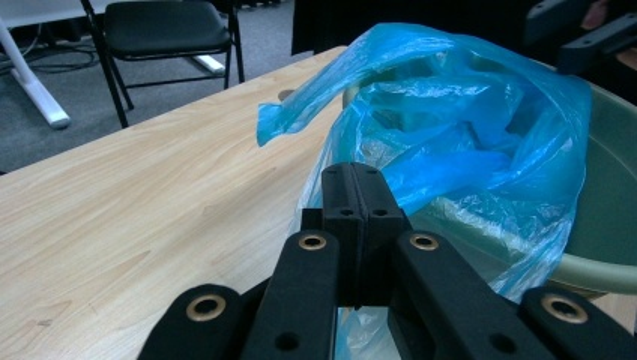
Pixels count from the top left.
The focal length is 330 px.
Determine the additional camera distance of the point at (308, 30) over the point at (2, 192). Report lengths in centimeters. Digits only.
122.0

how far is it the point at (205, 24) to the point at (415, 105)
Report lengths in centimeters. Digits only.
114.3

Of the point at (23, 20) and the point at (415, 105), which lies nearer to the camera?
point at (415, 105)

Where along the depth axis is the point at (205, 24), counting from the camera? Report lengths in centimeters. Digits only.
111.8

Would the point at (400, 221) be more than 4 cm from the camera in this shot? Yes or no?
Yes

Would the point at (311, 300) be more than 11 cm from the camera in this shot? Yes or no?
No

